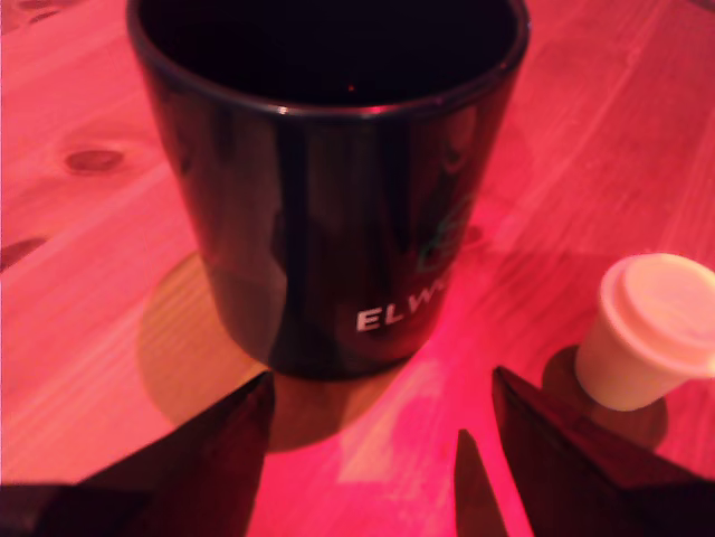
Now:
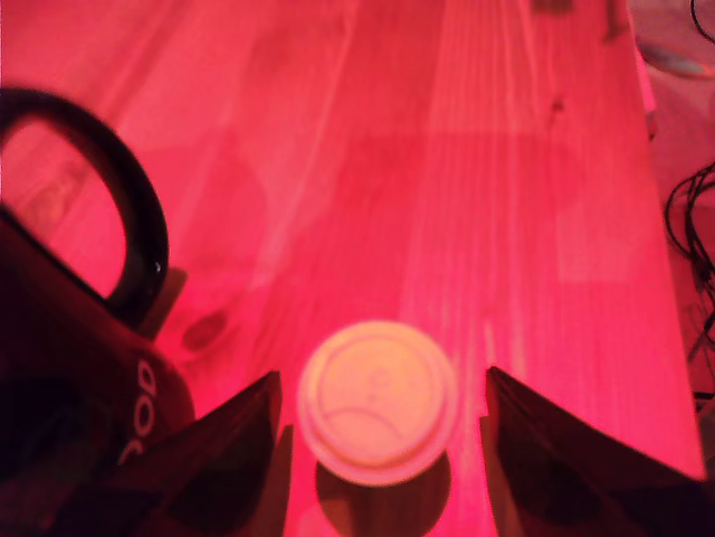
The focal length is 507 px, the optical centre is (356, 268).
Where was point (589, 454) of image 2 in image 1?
on the gripper
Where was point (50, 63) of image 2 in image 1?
hidden
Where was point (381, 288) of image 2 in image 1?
hidden
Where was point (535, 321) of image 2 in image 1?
out of view
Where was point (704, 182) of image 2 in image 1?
out of view
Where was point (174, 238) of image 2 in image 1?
hidden
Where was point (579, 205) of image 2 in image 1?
out of view
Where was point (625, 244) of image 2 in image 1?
out of view
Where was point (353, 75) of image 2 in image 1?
[630, 97]
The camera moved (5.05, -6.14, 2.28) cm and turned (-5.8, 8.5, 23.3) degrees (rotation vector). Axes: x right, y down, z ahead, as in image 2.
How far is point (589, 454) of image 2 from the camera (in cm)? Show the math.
In image 1: it moves with the camera, so can't triangulate
Depth ~ 8.6 cm
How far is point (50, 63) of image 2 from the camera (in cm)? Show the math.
In image 1: hidden, so can't triangulate
Depth ~ 26.1 cm
